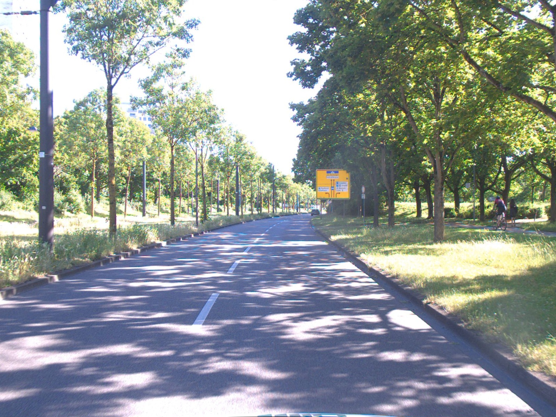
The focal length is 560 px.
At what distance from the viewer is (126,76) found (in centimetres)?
1702

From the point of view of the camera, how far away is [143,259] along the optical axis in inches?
625

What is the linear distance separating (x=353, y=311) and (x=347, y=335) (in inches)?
58.8

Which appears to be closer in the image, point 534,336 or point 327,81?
point 534,336

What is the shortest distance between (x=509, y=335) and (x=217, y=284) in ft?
20.1

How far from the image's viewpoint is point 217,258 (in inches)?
653

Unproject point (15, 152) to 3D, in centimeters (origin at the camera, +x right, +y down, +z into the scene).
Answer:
(-2400, -485, 5092)

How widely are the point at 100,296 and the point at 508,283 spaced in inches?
276

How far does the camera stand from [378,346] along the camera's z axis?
6.37 metres

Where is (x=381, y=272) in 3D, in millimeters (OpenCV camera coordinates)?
(2243, 1322, 12234)

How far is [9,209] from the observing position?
170 ft

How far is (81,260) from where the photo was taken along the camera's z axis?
43.6 feet

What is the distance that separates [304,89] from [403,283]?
41.9ft

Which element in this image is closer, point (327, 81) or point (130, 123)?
point (327, 81)

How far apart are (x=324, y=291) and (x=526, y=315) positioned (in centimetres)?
391

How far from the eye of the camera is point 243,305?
8.67m

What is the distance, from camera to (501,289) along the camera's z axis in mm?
9044

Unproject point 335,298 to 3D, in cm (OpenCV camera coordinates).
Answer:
(97, 145, 954)

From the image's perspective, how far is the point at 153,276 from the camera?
39.4 feet

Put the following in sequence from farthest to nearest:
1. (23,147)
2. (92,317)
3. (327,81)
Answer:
(23,147), (327,81), (92,317)

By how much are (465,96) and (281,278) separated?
1043cm

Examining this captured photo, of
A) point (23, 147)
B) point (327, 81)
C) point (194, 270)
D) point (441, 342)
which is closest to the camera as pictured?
point (441, 342)

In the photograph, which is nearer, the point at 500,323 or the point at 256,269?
the point at 500,323
